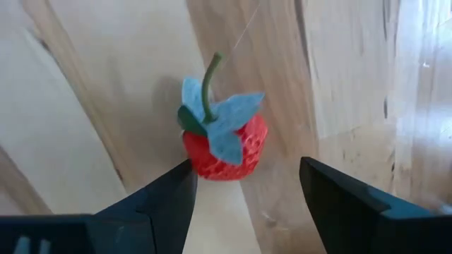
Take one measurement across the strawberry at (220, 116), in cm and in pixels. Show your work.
True size: about 2.9 cm
Edge pixels: (179, 122), (257, 112)
Size in the image = sqrt((257 - 179)^2 + (122 - 112)^2) = 79 px
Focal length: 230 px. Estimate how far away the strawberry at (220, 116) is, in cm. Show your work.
Distance = focal length * true size / size in the image = 230 * 2.9 / 79 = 8.4 cm
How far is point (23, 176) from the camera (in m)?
0.10
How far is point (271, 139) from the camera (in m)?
0.11
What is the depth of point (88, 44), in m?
0.08
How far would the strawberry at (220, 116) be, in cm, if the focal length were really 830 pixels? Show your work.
Distance = focal length * true size / size in the image = 830 * 2.9 / 79 = 30.5 cm
